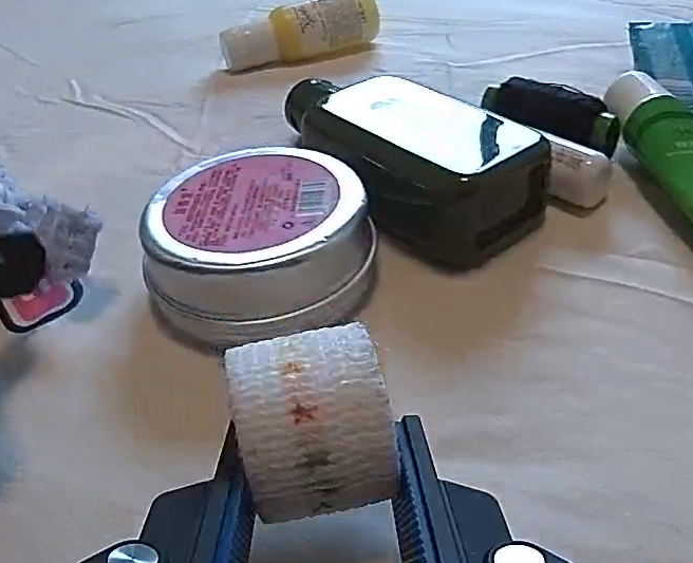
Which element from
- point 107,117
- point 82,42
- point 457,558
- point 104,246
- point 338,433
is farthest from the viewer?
point 82,42

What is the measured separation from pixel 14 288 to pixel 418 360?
0.369ft

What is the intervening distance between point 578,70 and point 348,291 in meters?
0.20

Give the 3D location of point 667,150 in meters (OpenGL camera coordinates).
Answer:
(0.112, 0.045, -0.204)

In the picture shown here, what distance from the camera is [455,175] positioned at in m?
0.18

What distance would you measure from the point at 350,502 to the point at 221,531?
2.6 centimetres

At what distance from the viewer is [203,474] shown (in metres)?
0.14

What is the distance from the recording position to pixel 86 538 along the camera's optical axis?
5.08 inches

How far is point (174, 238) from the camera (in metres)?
0.17

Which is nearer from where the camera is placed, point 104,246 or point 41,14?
point 104,246

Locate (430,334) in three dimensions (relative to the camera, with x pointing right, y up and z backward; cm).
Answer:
(2.2, -1.4, -17.3)

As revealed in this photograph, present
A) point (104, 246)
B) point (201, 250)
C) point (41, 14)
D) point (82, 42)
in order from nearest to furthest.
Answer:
point (201, 250), point (104, 246), point (82, 42), point (41, 14)

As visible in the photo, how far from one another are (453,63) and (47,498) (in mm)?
264

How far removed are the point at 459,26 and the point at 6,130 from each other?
0.827ft

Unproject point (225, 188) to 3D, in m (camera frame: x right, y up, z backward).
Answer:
(-0.036, 0.027, -0.189)

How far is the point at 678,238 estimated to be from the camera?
7.73 inches

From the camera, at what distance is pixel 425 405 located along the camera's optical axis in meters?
0.15

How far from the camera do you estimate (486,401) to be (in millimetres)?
154

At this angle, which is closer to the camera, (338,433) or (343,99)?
(338,433)

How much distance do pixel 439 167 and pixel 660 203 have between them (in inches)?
3.54

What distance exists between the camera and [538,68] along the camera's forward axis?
0.993ft

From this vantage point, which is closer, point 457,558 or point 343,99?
point 457,558

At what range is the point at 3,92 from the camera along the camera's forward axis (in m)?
0.33
